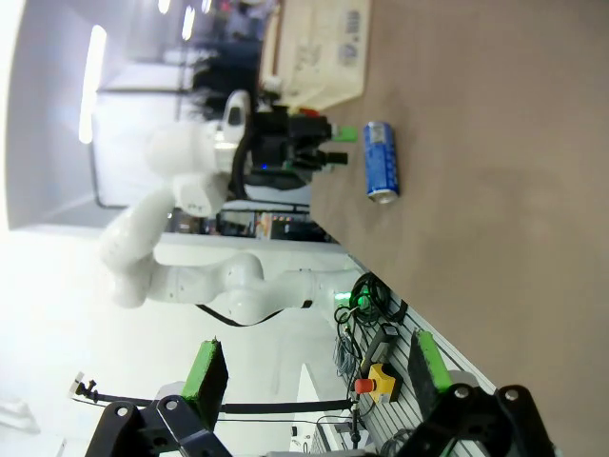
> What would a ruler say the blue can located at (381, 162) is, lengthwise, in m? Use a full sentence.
Measured end to end, the blue can located at (381, 162) is approximately 0.140 metres.
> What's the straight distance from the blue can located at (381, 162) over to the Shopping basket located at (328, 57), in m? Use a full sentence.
Measured in 3D, the distance from the blue can located at (381, 162) to the Shopping basket located at (328, 57) is 0.301 metres.
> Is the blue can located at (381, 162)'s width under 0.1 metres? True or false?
True
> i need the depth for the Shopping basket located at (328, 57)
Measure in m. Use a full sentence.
From the viewpoint of this photo, the Shopping basket located at (328, 57) is 0.686 metres away.
